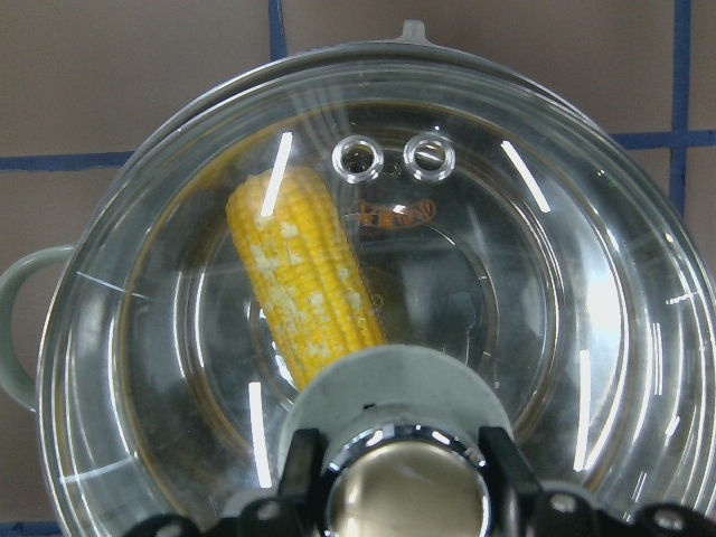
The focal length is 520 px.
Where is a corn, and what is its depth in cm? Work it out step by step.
Position in the image: (294, 251)
Edges: (255, 291), (351, 251)
Size in pixels = √((351 − 255)² + (291 − 251)²) = 104 px
Physical size ≈ 4.6 cm
Depth = focal length × physical size ÷ size in pixels = 520 × 4.6 ÷ 104 = 23.0 cm
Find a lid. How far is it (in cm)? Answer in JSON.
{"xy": [423, 200], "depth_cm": 25.6}
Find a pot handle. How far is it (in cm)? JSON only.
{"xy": [16, 380], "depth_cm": 20.5}
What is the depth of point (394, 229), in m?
0.27
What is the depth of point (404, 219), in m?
0.27
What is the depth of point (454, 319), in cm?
28.8
